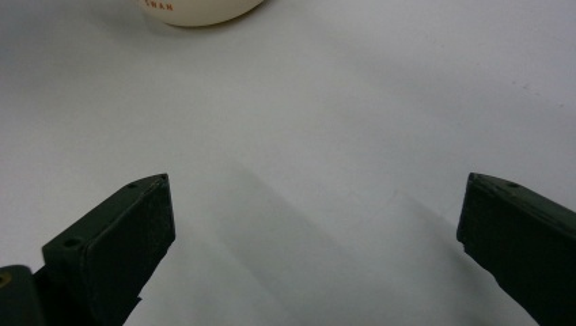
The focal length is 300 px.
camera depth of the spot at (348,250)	0.108 meters
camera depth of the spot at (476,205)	0.073 meters
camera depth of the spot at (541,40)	0.143 meters
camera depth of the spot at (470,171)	0.116 meters
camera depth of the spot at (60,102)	0.162 meters
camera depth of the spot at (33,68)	0.178 meters
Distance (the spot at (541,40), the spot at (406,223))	0.119 meters
